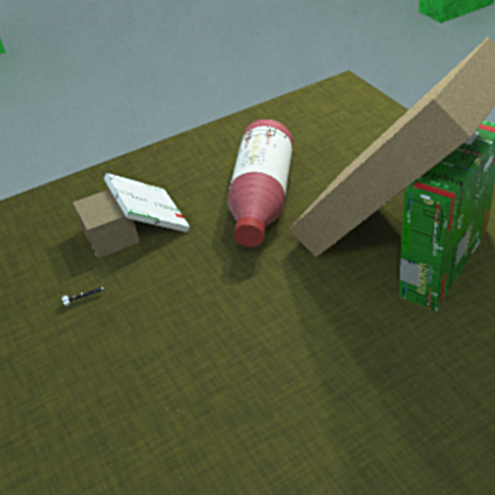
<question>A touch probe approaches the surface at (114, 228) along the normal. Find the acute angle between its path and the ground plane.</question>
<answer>About 1 deg</answer>
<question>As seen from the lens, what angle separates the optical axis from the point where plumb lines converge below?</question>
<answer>About 48 deg</answer>
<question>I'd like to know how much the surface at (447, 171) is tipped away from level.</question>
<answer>About 0 deg</answer>
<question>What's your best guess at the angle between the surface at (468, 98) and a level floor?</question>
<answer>About 38 deg</answer>
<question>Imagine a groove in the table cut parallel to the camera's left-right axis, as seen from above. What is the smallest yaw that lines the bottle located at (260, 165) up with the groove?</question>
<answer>About 82 deg</answer>
